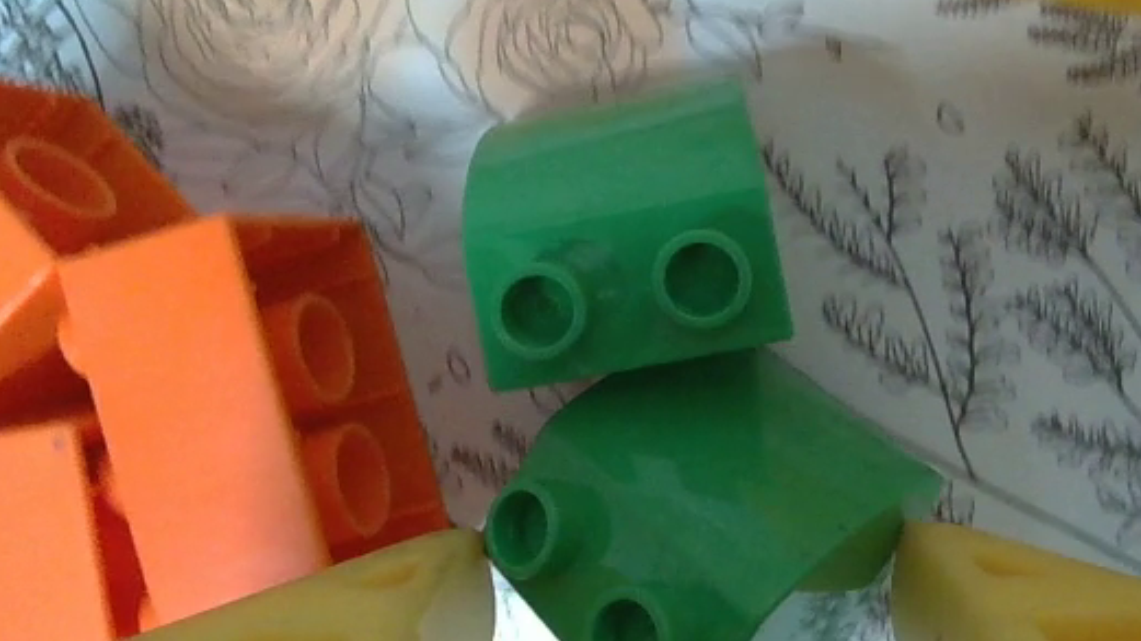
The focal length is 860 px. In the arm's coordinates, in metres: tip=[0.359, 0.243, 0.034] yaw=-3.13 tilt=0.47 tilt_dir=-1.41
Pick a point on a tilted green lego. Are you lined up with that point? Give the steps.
Tilted green lego: at (699, 550)
Where the gripper would land: (694, 567)
Error right in the image ≈ 0.002 m
Error up in the image ≈ 0.006 m
Image right, in the arm's axes = (cos(yaw), sin(yaw)) = (cos(-3.13), sin(-3.13)) = (-1.000, -0.012)
Image up, in the arm's axes = (-sin(yaw), cos(yaw)) = (0.012, -1.000)
Move = error right × image right + error up × image up = 0.002 × (-1.000, -0.012) + 0.006 × (0.012, -1.000) = (-0.002, -0.006) m
Target = tip + move = (0.359, 0.243) + (-0.002, -0.006) = (0.357, 0.237) m
Length of the move = √((-0.002)² + (-0.006)²) = 0.006 m
Lined up (within 0.02 m)? 0.006 < 0.02, so yes
